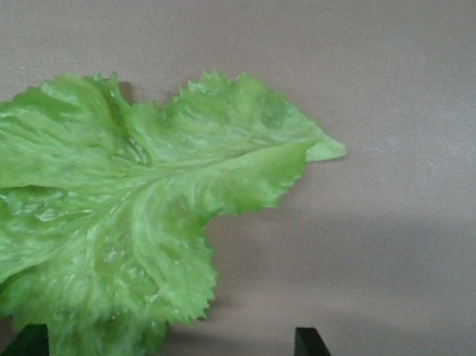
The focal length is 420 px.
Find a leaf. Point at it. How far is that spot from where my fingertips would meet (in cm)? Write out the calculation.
Where the fingertips would meet: at (175, 337), depth: about 16.4 cm
Leaf: at (125, 227), depth: about 17.3 cm
Ahead = object depth - fingertip depth = 17.3 - 16.4 = 0.9 cm
Right of the fingertips: about -2.1 cm
Down from the fingertips: about -4.2 cm
Total distance = sqrt(ahead^2 + right^2 + down^2) = sqrt(0.9^2 + (-2.1)^2 + (-4.2)^2) = 4.8 cm
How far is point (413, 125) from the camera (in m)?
0.188
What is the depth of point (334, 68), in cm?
18.6
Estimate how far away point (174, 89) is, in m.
0.185
